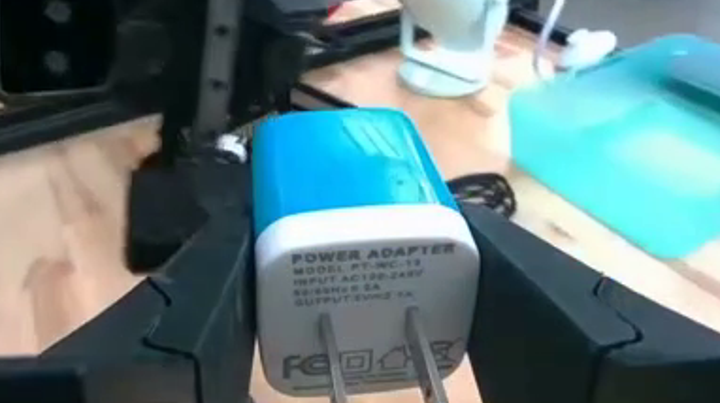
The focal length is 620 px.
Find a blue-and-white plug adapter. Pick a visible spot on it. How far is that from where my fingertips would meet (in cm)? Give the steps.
Where the fingertips would meet: pixel (368, 238), depth ≈ 10.9 cm
Blue-and-white plug adapter: pixel (360, 247), depth ≈ 7.8 cm
Ahead = object depth - fingertip depth = 7.8 - 10.9 = -3.1 cm
Right of the fingertips ≈ -0.4 cm
Down from the fingertips ≈ -0.4 cm
Straight-line distance = sqrt(ahead^2 + right^2 + down^2) = sqrt((-3.1)^2 + (-0.4)^2 + (-0.4)^2) = 3.2 cm
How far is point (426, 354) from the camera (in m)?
0.083
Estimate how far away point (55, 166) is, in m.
0.603
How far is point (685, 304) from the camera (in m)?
0.419
